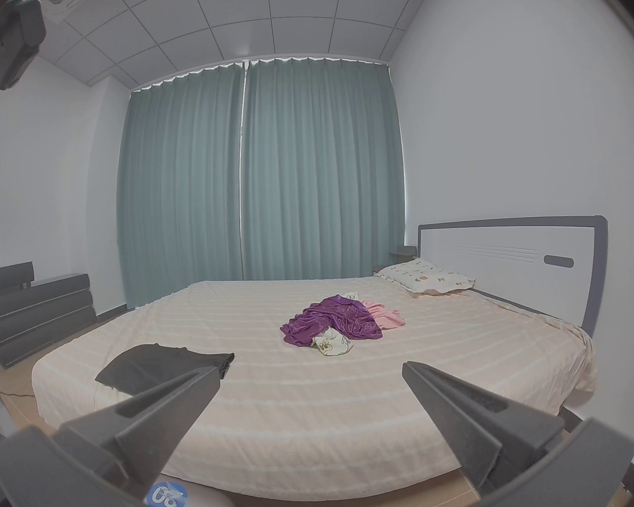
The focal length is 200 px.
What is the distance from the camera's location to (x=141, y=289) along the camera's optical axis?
185.8cm

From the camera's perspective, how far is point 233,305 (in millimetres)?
999

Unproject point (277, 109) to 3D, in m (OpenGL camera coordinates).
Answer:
(-0.398, 1.531, -1.870)

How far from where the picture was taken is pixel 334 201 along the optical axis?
1.994 metres

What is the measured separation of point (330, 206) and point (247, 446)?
1.940 meters

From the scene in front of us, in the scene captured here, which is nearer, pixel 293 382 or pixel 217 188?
pixel 293 382

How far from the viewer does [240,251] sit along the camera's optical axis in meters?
1.945

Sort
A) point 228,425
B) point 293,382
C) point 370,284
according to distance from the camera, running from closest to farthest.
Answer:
1. point 228,425
2. point 293,382
3. point 370,284

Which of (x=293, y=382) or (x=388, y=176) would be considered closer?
(x=293, y=382)

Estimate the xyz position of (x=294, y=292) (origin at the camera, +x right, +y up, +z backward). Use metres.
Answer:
(-0.145, -0.254, -1.285)

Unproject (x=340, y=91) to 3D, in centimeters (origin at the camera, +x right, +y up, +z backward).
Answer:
(27.8, 180.4, -190.5)

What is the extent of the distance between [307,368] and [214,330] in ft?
1.409

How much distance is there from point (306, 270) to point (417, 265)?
1.039 meters

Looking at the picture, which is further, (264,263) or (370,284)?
(264,263)

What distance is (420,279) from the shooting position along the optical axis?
3.816 ft

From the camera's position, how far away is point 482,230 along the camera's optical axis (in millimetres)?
1049

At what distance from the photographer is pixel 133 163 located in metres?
1.732

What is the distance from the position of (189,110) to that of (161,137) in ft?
1.462

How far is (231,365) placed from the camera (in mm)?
482

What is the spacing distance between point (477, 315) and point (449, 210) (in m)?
0.901

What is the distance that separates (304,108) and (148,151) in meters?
1.838

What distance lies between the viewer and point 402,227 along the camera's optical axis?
209.0 cm

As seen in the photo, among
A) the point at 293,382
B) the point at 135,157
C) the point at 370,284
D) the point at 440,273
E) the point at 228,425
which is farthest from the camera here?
the point at 135,157
